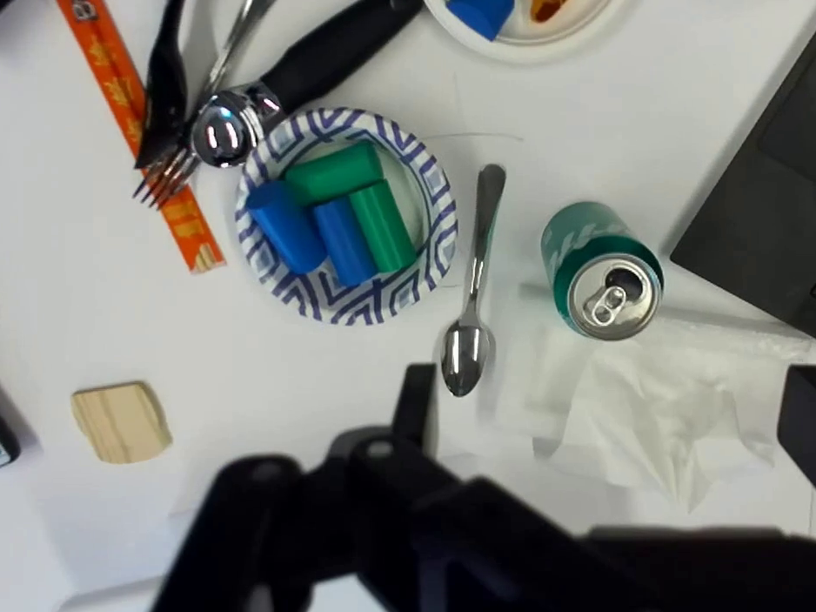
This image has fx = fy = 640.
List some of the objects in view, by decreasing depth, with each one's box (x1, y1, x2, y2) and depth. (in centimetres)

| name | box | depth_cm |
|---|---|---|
| wooden block | [71, 382, 172, 464] | 53.5 |
| silver spoon | [441, 165, 506, 397] | 49.8 |
| orange chopstick packet | [57, 0, 225, 273] | 47.7 |
| silver fork | [132, 0, 275, 208] | 45.8 |
| patterned paper bowl | [234, 108, 458, 326] | 44.9 |
| green cylinder | [349, 180, 417, 272] | 44.1 |
| blue cylinder | [312, 197, 377, 287] | 44.0 |
| blue cylinder | [245, 181, 327, 274] | 43.3 |
| green cylinder | [284, 141, 383, 208] | 42.8 |
| green soda can | [541, 202, 664, 340] | 35.9 |

